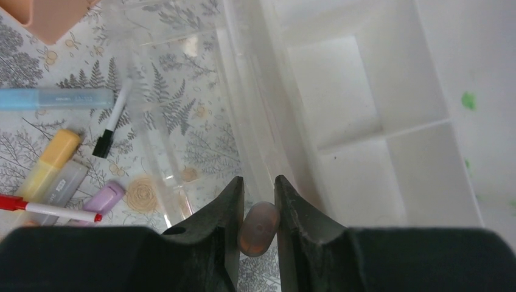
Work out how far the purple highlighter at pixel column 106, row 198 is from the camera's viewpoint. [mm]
It's 290 millimeters away.
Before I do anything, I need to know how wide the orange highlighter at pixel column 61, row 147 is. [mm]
Something like 23 millimeters.
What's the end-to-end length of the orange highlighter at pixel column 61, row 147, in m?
Around 0.085 meters long.
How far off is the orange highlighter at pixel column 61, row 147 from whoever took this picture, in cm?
The orange highlighter at pixel column 61, row 147 sits about 28.5 centimeters away.
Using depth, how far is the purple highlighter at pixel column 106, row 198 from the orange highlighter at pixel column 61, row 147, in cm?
About 7.3 centimeters apart.
